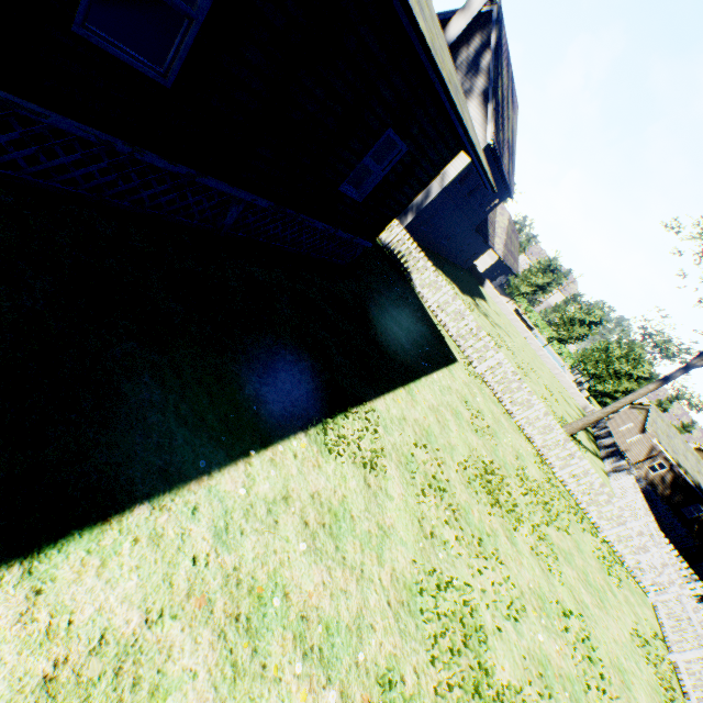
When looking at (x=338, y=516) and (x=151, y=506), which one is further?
(x=338, y=516)

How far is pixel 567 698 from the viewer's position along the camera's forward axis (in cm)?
592

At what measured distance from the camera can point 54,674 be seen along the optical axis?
2.29m

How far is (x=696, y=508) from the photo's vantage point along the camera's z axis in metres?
39.5

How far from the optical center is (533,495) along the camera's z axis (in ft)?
34.9

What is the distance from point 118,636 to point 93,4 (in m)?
10.5

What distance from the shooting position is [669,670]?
9.91 metres

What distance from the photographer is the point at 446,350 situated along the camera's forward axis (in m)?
13.6

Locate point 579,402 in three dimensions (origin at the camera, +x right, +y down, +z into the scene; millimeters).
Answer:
(24175, 5417, 37281)

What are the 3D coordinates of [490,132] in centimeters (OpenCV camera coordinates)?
(759, -1196, 1919)

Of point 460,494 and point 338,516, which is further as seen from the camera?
point 460,494

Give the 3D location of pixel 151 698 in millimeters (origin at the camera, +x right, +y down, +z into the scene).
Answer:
(-1447, 2501, 2537)

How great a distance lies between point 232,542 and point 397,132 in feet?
25.8

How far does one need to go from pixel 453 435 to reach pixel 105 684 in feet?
26.3

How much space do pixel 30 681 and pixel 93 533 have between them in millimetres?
888

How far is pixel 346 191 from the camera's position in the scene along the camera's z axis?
806cm

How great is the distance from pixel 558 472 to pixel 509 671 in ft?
33.0

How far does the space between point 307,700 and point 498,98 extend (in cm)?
2566

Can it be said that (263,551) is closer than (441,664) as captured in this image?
Yes

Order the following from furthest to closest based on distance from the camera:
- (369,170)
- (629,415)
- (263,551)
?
1. (629,415)
2. (369,170)
3. (263,551)

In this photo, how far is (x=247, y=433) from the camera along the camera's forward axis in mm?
4562

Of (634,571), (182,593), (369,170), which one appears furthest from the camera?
(634,571)

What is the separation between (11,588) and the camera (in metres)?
2.39
